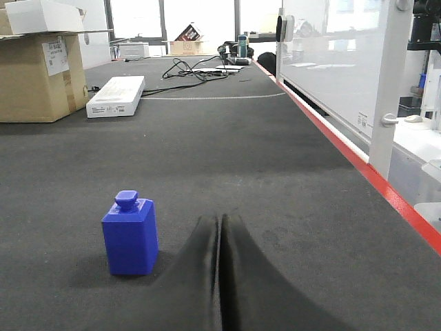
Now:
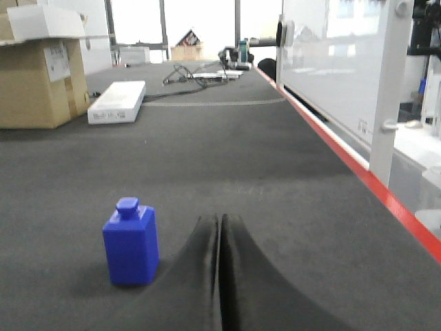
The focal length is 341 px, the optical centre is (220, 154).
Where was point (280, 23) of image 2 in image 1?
[279, 17]
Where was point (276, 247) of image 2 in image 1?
[275, 238]
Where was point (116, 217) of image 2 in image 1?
[115, 210]
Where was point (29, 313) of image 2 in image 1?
[29, 303]
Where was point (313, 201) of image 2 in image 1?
[313, 194]
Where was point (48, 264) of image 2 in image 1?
[48, 255]
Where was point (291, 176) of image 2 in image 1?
[290, 169]
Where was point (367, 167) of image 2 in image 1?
[367, 161]
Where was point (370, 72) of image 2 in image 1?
[370, 65]
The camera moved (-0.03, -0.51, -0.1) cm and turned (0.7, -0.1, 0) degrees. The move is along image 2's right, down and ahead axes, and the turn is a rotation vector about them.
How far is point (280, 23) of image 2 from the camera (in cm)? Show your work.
Same point in image 1: (279, 17)
Lens distortion: small
Corrected for the turn = (279, 17) rotated by (-0.7, 0.1, 0) degrees = (279, 22)
Disparity in x = 279 - 280 = -1 px, too small to triangulate
Depth by eye: about 155.2 cm
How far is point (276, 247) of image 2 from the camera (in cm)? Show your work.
Same point in image 1: (275, 238)
Lens distortion: small
Corrected for the turn = (275, 238) rotated by (-0.7, 0.1, 0) degrees = (276, 242)
Disparity in y = 242 - 247 = -5 px, too small to triangulate
Depth by eye: about 43.1 cm
